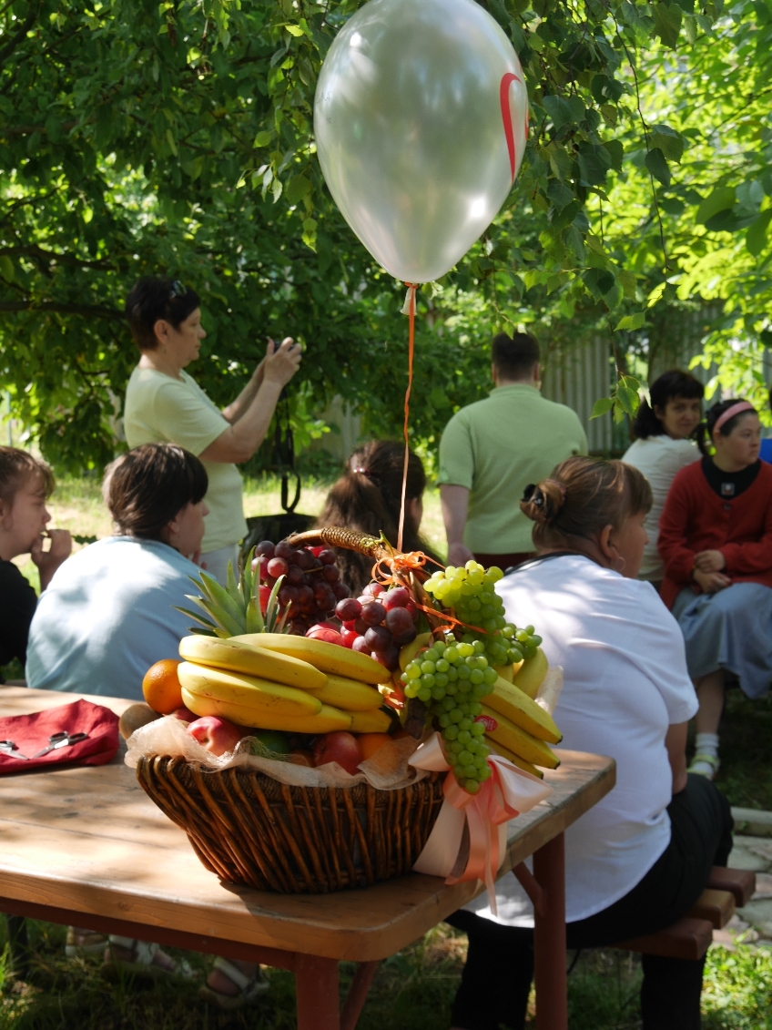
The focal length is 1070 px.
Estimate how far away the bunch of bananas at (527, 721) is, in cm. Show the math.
Endpoints: (483, 709), (559, 760)
Actual size ≈ 13.0 cm
Size in pixels = sqrt((559 - 483)^2 + (760 - 709)^2) = 92 px
Distance from the camera = focal length * actual size / size in pixels = 1070 * 13.0 / 92 = 151.2 cm
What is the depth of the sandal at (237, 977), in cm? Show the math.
Endpoints: (213, 961), (268, 989)
Actual size ≈ 15.1 cm
Size in pixels = sqrt((268 - 213)^2 + (989 - 961)^2) = 62 px
Distance from the camera = focal length * actual size / size in pixels = 1070 * 15.1 / 62 = 260.6 cm
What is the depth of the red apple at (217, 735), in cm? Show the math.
Endpoints: (197, 718), (233, 749)
Actual size ≈ 5.9 cm
Size in pixels = sqrt((233 - 197)^2 + (749 - 718)^2) = 48 px
Distance from the camera = focal length * actual size / size in pixels = 1070 * 5.9 / 48 = 131.5 cm
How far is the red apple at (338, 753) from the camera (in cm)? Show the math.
Endpoints: (313, 754), (361, 754)
Actual size ≈ 6.1 cm
Size in pixels = 361 - 313 = 48 px
Distance from the camera = focal length * actual size / size in pixels = 1070 * 6.1 / 48 = 136.0 cm
